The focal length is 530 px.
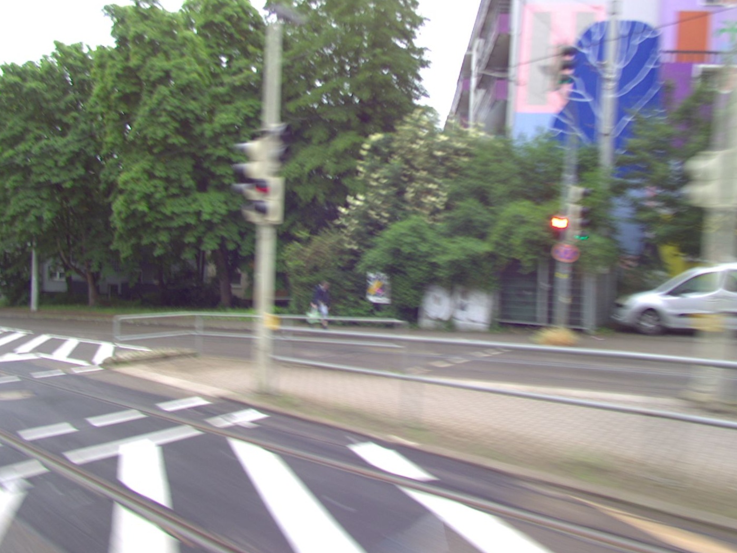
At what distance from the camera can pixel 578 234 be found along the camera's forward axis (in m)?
12.4

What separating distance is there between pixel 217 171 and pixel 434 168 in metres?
11.7

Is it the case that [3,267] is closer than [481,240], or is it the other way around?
[481,240]

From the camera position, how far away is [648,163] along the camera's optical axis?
14.6m

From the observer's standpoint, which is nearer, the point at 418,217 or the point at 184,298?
the point at 418,217

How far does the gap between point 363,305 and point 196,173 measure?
13.6 m

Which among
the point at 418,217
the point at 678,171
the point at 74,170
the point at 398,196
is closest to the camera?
the point at 678,171

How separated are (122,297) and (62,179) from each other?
81.4ft

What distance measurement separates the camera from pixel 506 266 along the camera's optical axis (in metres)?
16.1

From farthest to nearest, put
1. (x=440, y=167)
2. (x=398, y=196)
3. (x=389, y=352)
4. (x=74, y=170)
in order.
(x=74, y=170) → (x=398, y=196) → (x=440, y=167) → (x=389, y=352)

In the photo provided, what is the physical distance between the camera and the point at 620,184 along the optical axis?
1499 cm

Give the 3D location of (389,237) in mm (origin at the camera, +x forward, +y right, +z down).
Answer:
(16733, 684, -1210)

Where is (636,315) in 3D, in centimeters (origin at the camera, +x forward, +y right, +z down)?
(1368, 692, 99)

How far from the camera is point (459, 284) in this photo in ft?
53.3

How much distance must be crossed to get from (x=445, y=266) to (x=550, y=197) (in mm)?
3867

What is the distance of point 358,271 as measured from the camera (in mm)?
19281

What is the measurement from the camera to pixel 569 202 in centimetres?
1433

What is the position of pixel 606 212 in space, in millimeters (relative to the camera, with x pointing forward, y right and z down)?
(14627, 6563, -1709)

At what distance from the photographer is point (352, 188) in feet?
76.1

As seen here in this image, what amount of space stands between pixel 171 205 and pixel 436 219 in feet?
46.2

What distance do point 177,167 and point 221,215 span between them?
10.2ft

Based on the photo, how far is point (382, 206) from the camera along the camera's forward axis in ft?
61.8

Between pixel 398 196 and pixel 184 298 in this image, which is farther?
pixel 184 298
